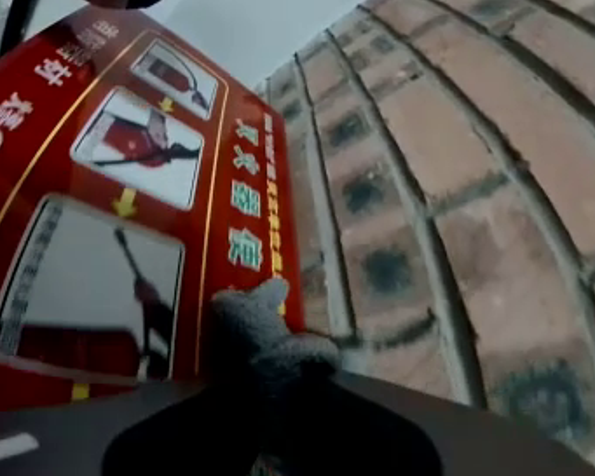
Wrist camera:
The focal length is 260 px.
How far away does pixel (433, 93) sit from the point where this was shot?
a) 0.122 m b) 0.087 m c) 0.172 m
c

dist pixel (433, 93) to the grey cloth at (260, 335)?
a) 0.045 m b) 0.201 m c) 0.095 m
b

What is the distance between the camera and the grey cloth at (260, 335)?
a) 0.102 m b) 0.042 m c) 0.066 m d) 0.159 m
a

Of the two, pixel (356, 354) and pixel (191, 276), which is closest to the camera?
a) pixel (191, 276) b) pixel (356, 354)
a

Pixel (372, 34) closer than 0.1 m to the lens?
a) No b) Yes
a

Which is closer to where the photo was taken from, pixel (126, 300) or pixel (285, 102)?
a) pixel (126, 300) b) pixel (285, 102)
a

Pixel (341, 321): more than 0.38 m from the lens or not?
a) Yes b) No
b

